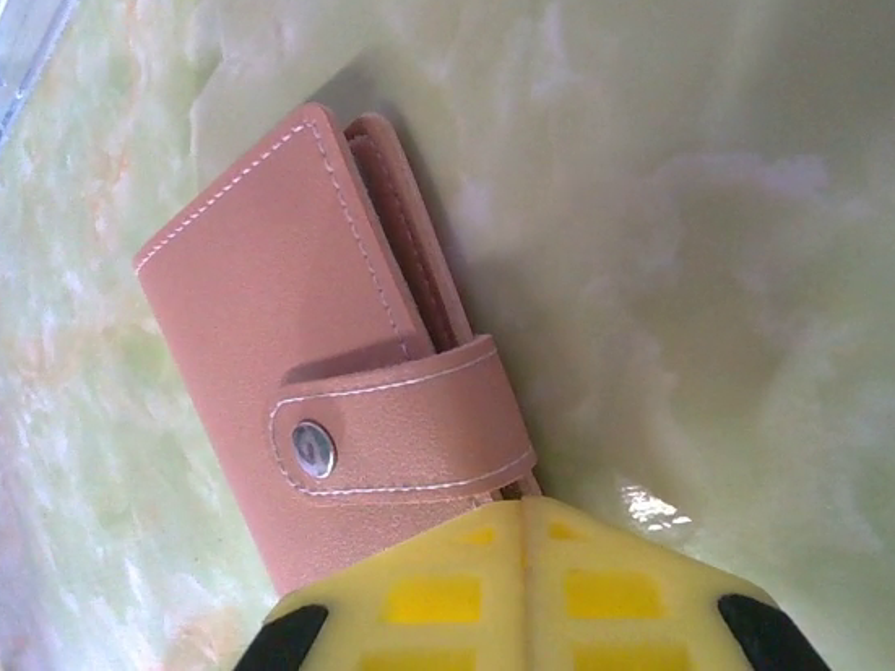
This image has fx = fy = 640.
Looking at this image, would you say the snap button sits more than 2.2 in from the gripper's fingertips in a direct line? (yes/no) no
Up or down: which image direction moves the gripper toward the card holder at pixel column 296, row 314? up
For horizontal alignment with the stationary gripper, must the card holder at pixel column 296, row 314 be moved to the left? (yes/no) no
